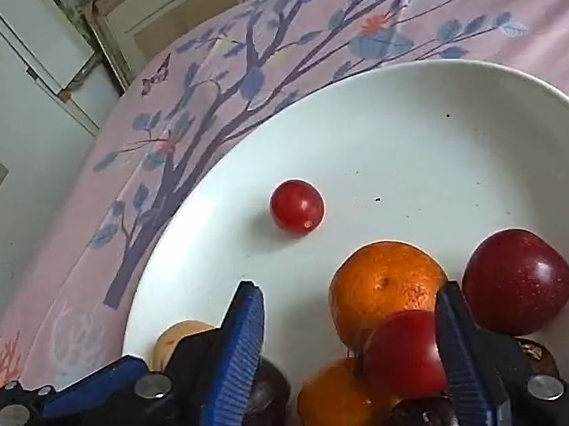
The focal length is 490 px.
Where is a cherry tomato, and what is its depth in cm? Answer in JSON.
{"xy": [297, 207], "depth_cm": 24.9}
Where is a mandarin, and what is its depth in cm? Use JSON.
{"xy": [386, 286], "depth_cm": 16.9}
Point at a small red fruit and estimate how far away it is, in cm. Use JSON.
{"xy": [403, 355], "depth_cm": 13.6}
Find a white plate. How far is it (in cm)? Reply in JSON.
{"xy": [505, 140], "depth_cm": 22.8}
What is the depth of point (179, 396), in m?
0.077
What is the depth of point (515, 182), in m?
0.215
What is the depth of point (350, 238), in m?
0.247
